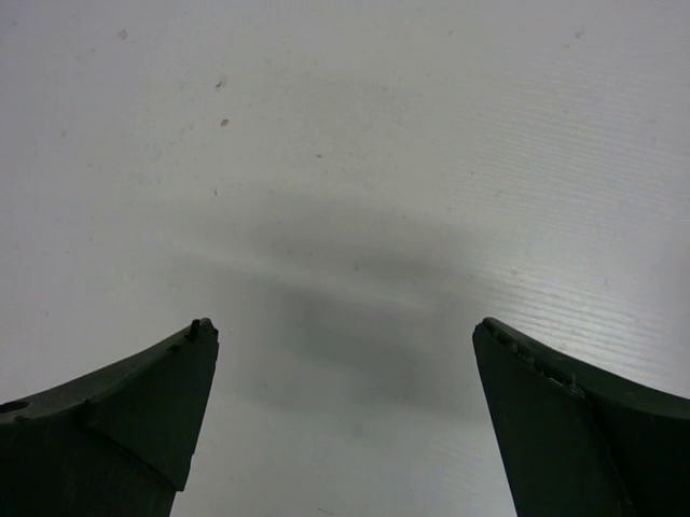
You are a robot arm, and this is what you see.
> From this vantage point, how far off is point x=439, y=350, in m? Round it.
about 0.25 m
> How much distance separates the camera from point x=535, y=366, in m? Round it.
about 0.10 m
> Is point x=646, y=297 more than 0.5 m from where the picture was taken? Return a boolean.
false
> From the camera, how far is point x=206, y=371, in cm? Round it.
about 14 cm
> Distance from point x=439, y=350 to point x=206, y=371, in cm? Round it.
about 15 cm
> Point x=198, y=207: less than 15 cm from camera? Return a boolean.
false
